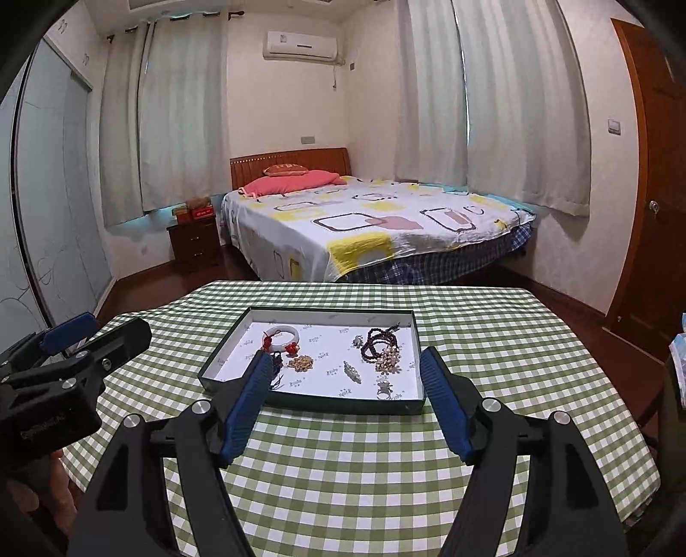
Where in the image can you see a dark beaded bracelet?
[380, 339]

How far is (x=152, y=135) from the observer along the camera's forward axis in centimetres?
158.8

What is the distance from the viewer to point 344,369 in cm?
39.6

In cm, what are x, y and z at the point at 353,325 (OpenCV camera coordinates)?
(1.4, 7.3, 49.9)

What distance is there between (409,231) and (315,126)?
2.428m

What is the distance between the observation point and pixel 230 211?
195.8 centimetres

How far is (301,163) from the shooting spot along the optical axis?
260.1 centimetres

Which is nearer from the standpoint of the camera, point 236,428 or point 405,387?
point 236,428

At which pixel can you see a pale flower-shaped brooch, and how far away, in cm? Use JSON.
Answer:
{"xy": [388, 358], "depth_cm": 40.9}

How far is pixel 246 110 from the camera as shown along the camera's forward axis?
209.2 centimetres

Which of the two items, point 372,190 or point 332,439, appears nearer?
point 332,439

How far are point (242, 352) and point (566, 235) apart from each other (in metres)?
1.778

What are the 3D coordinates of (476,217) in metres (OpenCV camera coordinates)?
(0.662, -0.358, 1.190)

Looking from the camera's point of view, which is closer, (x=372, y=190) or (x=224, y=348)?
(x=224, y=348)

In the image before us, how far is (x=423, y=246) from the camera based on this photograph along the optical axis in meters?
0.888

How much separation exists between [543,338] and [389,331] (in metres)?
0.319

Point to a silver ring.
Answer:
[385,390]

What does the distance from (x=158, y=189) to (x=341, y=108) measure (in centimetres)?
221.5

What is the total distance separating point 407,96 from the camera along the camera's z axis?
1.761 meters

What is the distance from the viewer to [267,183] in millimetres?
2116
